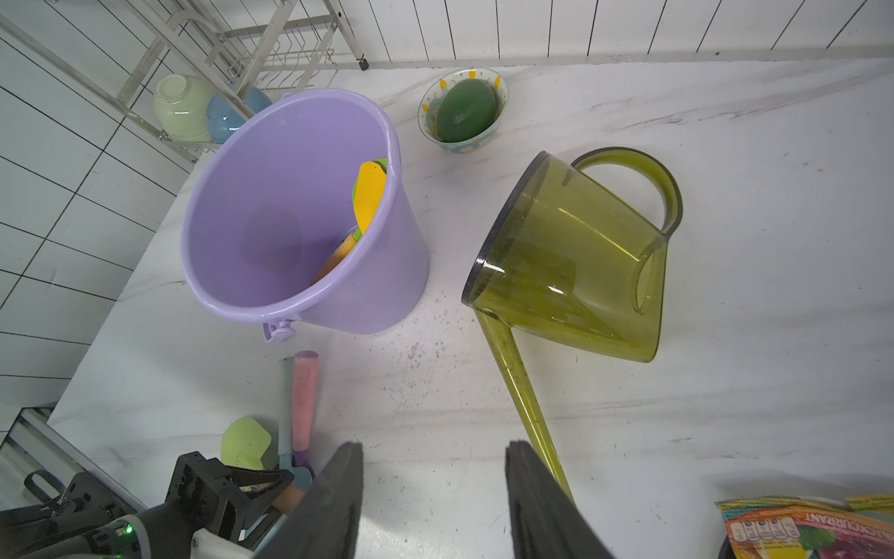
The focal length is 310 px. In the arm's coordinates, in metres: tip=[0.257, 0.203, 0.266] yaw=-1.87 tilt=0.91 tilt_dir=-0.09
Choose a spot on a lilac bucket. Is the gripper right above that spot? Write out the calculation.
Lilac bucket: at (377, 299)
Going straight down, the gripper lands at: (497, 439)
Gap right in the picture ≈ -0.096 m
Gap up in the picture ≈ 0.112 m
Picture right, in the arm's axes = (cos(yaw), sin(yaw)) = (cos(-1.87), sin(-1.87)) = (-0.295, -0.956)
Picture up, in the arm's axes = (-sin(yaw), cos(yaw)) = (0.956, -0.295)
Move = gap right × picture right + gap up × picture up = -0.096 × (-0.295, -0.956) + 0.112 × (0.956, -0.295) = (0.135, 0.059) m
Goal = tip + move = (0.257, 0.203) + (0.135, 0.059) = (0.392, 0.262) m
Distance to move = √(0.135² + 0.059²) = 0.147 m
Lined up (within 0.02 m)? 0.147 ≥ 0.02, so no
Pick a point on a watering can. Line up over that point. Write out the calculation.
Watering can: at (570, 256)
Going straight down, the gripper lands at: (497, 439)
Gap right in the picture ≈ 0.078 m
Gap up in the picture ≈ 0.134 m
Picture right, in the arm's axes = (cos(yaw), sin(yaw)) = (cos(-1.87), sin(-1.87)) = (-0.295, -0.956)
Picture up, in the arm's axes = (-sin(yaw), cos(yaw)) = (0.956, -0.295)
Move = gap right × picture right + gap up × picture up = 0.078 × (-0.295, -0.956) + 0.134 × (0.956, -0.295) = (0.105, -0.114) m
Goal = tip + move = (0.257, 0.203) + (0.105, -0.114) = (0.362, 0.089) m
Distance to move = √(0.105² + (-0.114)²) = 0.155 m
Lined up to begin with (within 0.02 m)? 0.155 ≥ 0.02, so no
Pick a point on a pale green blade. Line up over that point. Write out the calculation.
Pale green blade: at (245, 442)
Going straight down, the gripper lands at: (497, 439)
Gap right in the picture ≈ -0.293 m
Gap up in the picture ≈ -0.008 m
Picture right, in the arm's axes = (cos(yaw), sin(yaw)) = (cos(-1.87), sin(-1.87)) = (-0.295, -0.956)
Picture up, in the arm's axes = (-sin(yaw), cos(yaw)) = (0.956, -0.295)
Move = gap right × picture right + gap up × picture up = -0.293 × (-0.295, -0.956) + (-0.008) × (0.956, -0.295) = (0.079, 0.282) m
Goal = tip + move = (0.257, 0.203) + (0.079, 0.282) = (0.336, 0.485) m
Distance to move = √(0.079² + 0.282²) = 0.293 m
Lined up to begin with (within 0.02 m)? 0.293 ≥ 0.02, so no
